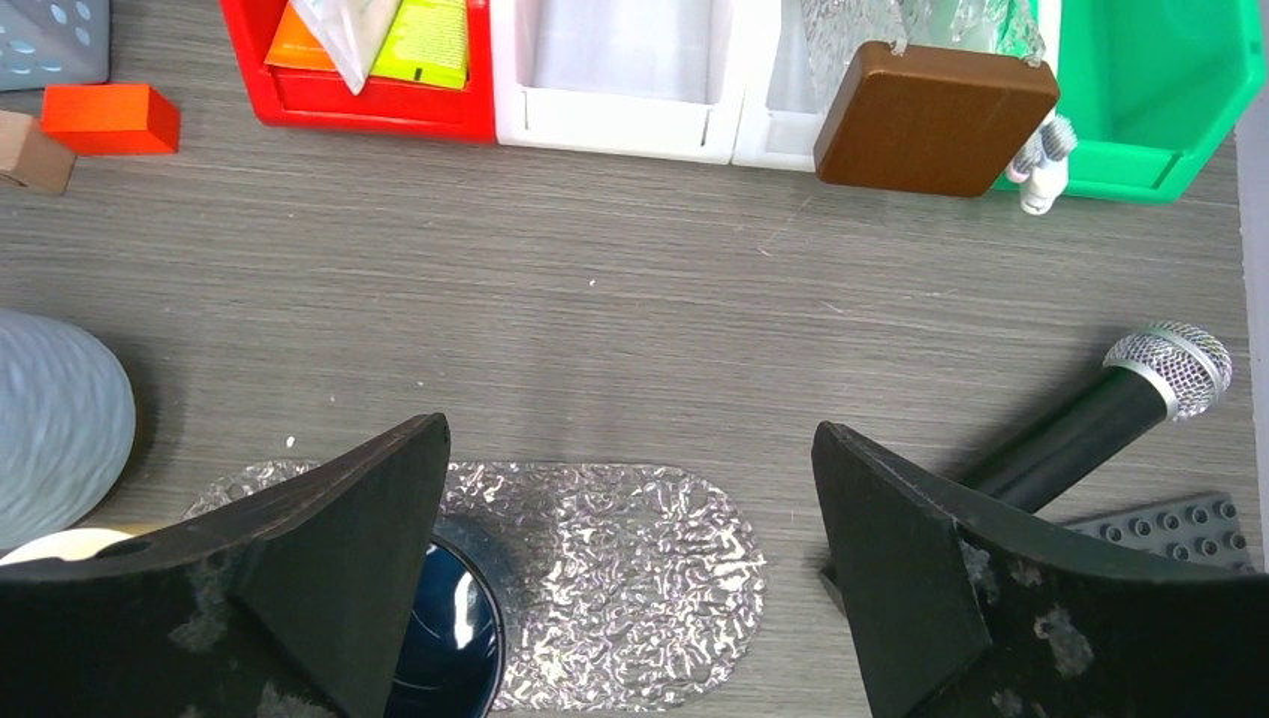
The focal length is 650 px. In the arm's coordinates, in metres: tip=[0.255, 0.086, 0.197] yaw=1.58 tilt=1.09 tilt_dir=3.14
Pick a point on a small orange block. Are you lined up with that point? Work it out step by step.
Small orange block: pixel (104, 118)
Going straight down, the gripper lands at: (621, 468)
Gap right in the picture: about -0.261 m
Gap up in the picture: about 0.169 m
Picture right, in the arm's axes = (cos(yaw), sin(yaw)) = (cos(1.58), sin(1.58)) = (-0.009, 1.000)
Picture up, in the arm's axes = (-sin(yaw), cos(yaw)) = (-1.000, -0.009)
Move = gap right * picture right + gap up * picture up = -0.261 * (-0.009, 1.000) + 0.169 * (-1.000, -0.009) = (-0.167, -0.263) m
Target = tip + move = (0.255, 0.086) + (-0.167, -0.263) = (0.088, -0.177) m
Length of the move = sqrt((-0.167)^2 + (-0.263)^2) = 0.312 m
Lined up (within 0.02 m)? 0.312 >= 0.02, so no
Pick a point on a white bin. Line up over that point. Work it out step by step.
White bin: pixel (618, 71)
Going straight down, the gripper lands at: (621, 468)
Gap right in the picture: about -0.004 m
Gap up in the picture: about 0.223 m
Picture right, in the arm's axes = (cos(yaw), sin(yaw)) = (cos(1.58), sin(1.58)) = (-0.009, 1.000)
Picture up, in the arm's axes = (-sin(yaw), cos(yaw)) = (-1.000, -0.009)
Move = gap right * picture right + gap up * picture up = -0.004 * (-0.009, 1.000) + 0.223 * (-1.000, -0.009) = (-0.223, -0.006) m
Target = tip + move = (0.255, 0.086) + (-0.223, -0.006) = (0.032, 0.080) m
Length of the move = sqrt((-0.223)^2 + (-0.006)^2) = 0.223 m
Already lined up (within 0.02 m)? 0.223 >= 0.02, so no
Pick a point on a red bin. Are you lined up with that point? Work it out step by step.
Red bin: pixel (301, 97)
Going straight down, the gripper lands at: (621, 468)
Gap right in the picture: about -0.160 m
Gap up in the picture: about 0.177 m
Picture right, in the arm's axes = (cos(yaw), sin(yaw)) = (cos(1.58), sin(1.58)) = (-0.009, 1.000)
Picture up, in the arm's axes = (-sin(yaw), cos(yaw)) = (-1.000, -0.009)
Move = gap right * picture right + gap up * picture up = -0.160 * (-0.009, 1.000) + 0.177 * (-1.000, -0.009) = (-0.176, -0.162) m
Target = tip + move = (0.255, 0.086) + (-0.176, -0.162) = (0.079, -0.076) m
Length of the move = sqrt((-0.176)^2 + (-0.162)^2) = 0.239 m
Lined up (within 0.02 m)? 0.239 >= 0.02, so no
